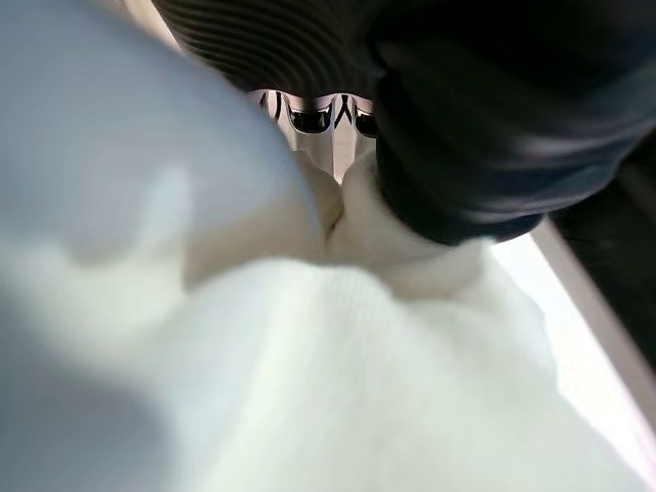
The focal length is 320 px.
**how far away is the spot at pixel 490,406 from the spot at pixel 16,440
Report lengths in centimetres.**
9.6

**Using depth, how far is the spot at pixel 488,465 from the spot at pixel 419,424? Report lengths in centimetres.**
1.7

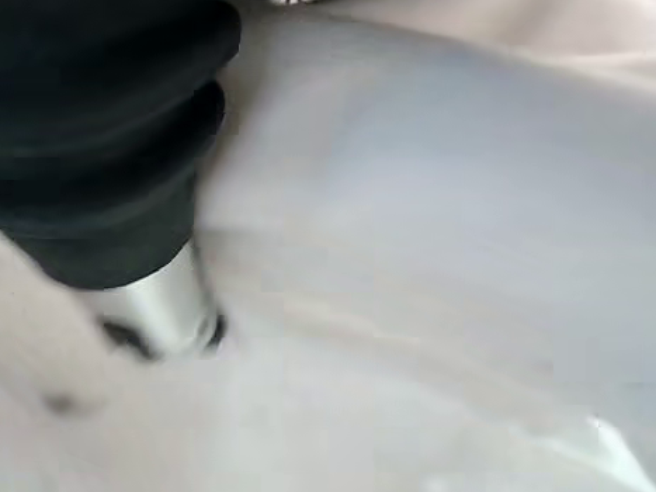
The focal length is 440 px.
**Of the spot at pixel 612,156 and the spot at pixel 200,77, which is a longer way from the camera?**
spot at pixel 612,156

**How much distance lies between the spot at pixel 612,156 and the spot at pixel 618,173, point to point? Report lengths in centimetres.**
0.4

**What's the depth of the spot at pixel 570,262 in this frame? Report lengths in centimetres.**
9.9

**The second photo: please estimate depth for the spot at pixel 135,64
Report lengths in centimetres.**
5.1

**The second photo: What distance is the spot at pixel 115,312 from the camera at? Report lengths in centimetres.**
7.9

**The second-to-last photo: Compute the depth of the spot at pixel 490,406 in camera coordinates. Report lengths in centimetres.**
6.5

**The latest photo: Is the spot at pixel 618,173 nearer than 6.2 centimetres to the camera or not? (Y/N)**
N

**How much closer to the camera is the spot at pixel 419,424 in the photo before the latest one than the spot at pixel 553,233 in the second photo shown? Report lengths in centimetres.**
2.5

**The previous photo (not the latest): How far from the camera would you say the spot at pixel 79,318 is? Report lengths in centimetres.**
7.9

